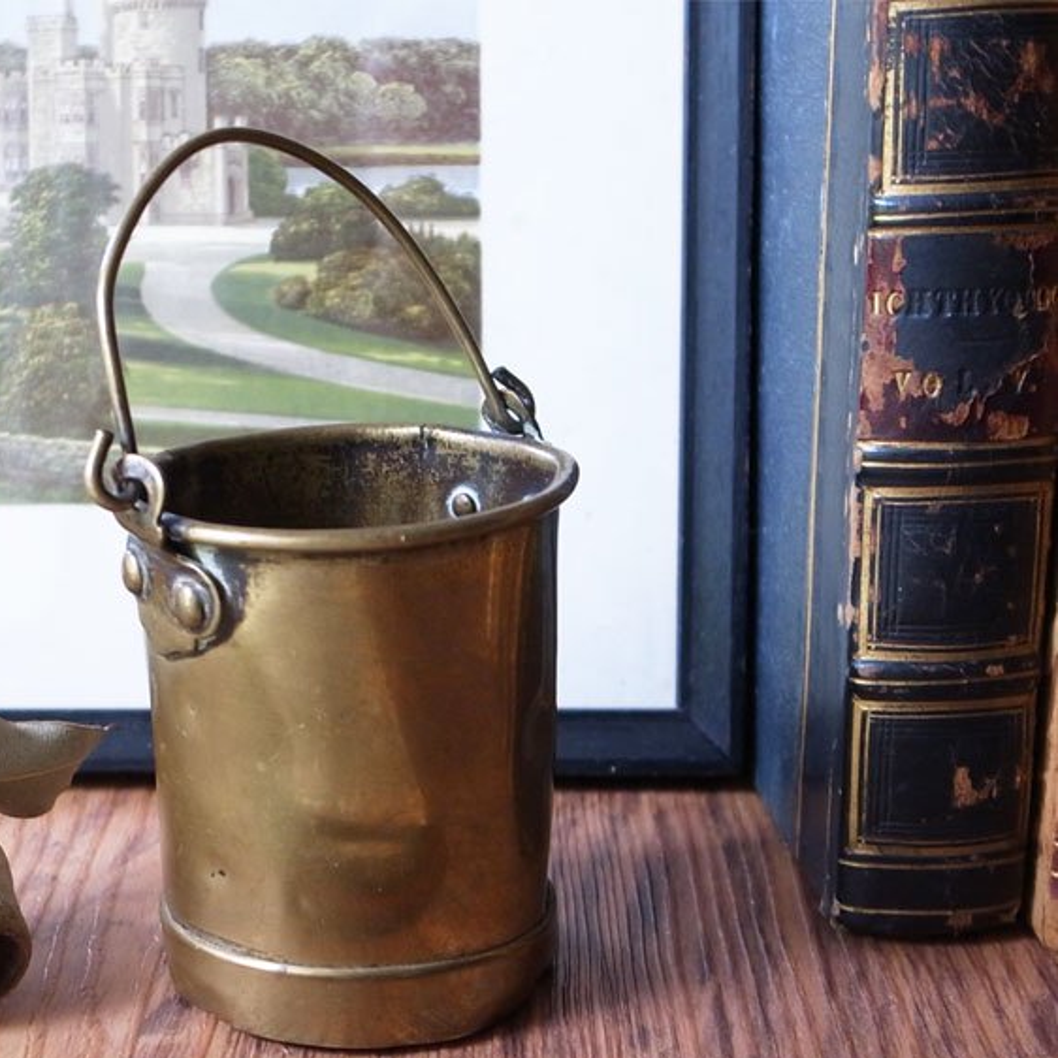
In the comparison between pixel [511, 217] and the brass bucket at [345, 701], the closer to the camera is the brass bucket at [345, 701].
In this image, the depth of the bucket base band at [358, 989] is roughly 15.2 in.
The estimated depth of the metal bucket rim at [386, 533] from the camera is 14.3 in.
